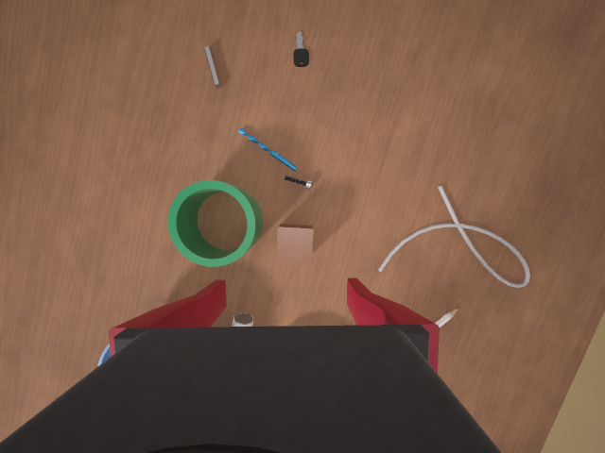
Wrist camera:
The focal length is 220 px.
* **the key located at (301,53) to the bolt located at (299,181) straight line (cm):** 15.2
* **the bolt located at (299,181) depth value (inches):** 10.5
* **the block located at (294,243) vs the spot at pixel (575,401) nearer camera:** block located at (294,243)
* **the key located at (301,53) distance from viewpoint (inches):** 10.1
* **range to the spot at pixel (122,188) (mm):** 273
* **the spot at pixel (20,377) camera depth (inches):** 11.7
